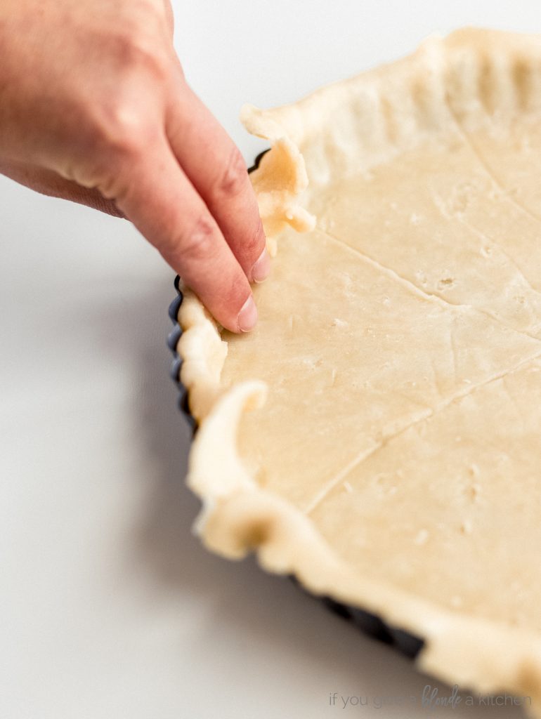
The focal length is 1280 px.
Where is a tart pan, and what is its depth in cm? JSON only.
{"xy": [336, 607], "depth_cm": 45.4}
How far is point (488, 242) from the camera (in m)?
0.575
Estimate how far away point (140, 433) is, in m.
0.544
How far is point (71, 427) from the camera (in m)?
0.550
